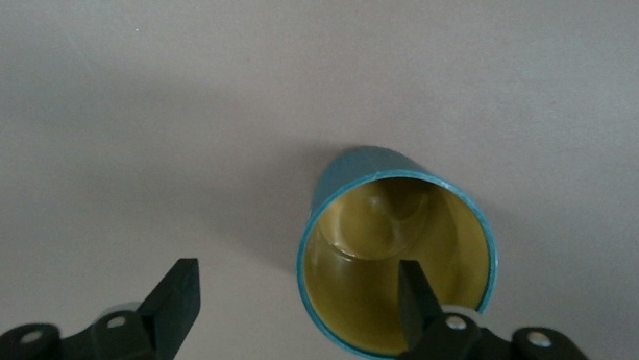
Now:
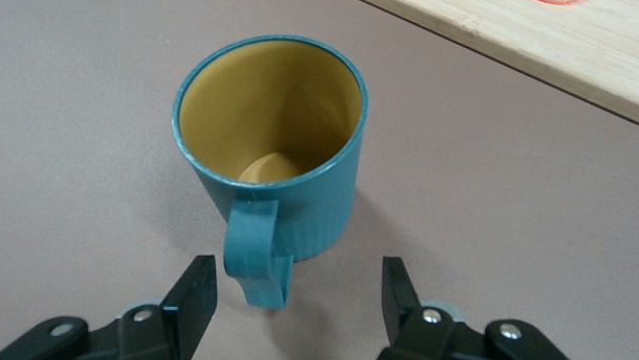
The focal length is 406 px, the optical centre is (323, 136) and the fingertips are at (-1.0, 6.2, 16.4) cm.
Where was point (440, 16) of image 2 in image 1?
out of view
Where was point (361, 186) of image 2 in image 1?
[431, 170]
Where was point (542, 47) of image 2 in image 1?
out of view
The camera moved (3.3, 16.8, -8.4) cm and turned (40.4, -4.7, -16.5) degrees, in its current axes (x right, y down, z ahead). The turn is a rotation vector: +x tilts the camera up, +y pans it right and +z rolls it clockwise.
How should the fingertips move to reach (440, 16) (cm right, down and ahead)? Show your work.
In image 1: out of view, so can't triangulate
Depth by eye ≈ 33.0 cm
Right of the camera = (x - centre x) · depth / focal length = (440 - 323) · 33.0 / 406 = 9.5 cm
Down from the camera = (y - centre y) · depth / focal length = (16 - 136) · 33.0 / 406 = -9.8 cm
Offset = (right, down, depth) - fingertips = (9.5, -9.8, 33.0) - (-1.0, 6.2, 16.4) = (10.5, -16.0, 16.6) cm
Is that point where the fingertips would close? no
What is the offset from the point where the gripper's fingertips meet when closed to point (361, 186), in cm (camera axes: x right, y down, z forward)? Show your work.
In image 1: (431, 170)
Lens distortion: small
Without the rotation = (431, 170) rotated by (-40.4, 4.7, 16.5) degrees = (451, 609)
Shift in y = 609 - 186 = 423 px
Pixels from centre = 609 - 136 = 473 px
Depth = (focal length · move down - pixels from centre · move ahead) / shift = (406 · 16.8 - 473 · (-8.4)) / 423 = (6820.8 - (-3973.2)) / 423 = 10794 / 423 = 25.5 cm
Right of the camera = (x - centre x) · depth / focal length = (361 - 323) · 25.5 / 406 = 2.4 cm
Down from the camera = (y - centre y) · depth / focal length = (186 - 136) · 25.5 / 406 = 3.1 cm
Offset = (right, down, depth) - fingertips = (2.4, 3.1, 25.5) - (-1.0, 6.2, 16.4) = (3.4, -3.1, 9.1) cm
Is that point where the fingertips would close? no
